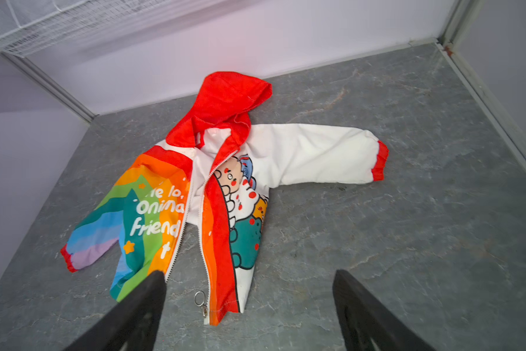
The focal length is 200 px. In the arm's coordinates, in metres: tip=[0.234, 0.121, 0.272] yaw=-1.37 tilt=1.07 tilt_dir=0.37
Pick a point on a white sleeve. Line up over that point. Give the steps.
White sleeve: at (299, 152)
Spot straight below the gripper: (296, 298)
Offset right in the image ~ 0.041 m
Offset up in the image ~ 0.238 m
Image right, in the arm's axes = (cos(yaw), sin(yaw)) = (cos(-1.37), sin(-1.37)) = (0.199, -0.980)
Image up, in the arm's axes = (-sin(yaw), cos(yaw)) = (0.980, 0.199)
Move = offset right * image right + offset up * image up = 0.041 * (0.199, -0.980) + 0.238 * (0.980, 0.199) = (0.241, 0.007) m
Target = tip + move = (0.234, 0.121) + (0.241, 0.007) = (0.475, 0.128) m
Length of the move = sqrt(0.241**2 + 0.007**2) = 0.241 m
Lined up before the move (within 0.02 m)? 0.241 >= 0.02, so no
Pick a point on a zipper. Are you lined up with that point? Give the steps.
Zipper: at (200, 227)
Spot straight below the gripper: (296, 298)
Offset right in the image ~ -0.164 m
Offset up in the image ~ 0.111 m
Image right, in the arm's axes = (cos(yaw), sin(yaw)) = (cos(-1.37), sin(-1.37)) = (0.199, -0.980)
Image up, in the arm's axes = (-sin(yaw), cos(yaw)) = (0.980, 0.199)
Move = offset right * image right + offset up * image up = -0.164 * (0.199, -0.980) + 0.111 * (0.980, 0.199) = (0.076, 0.183) m
Target = tip + move = (0.234, 0.121) + (0.076, 0.183) = (0.310, 0.304) m
Length of the move = sqrt(0.076**2 + 0.183**2) = 0.198 m
Lined up (within 0.02 m)? 0.198 >= 0.02, so no
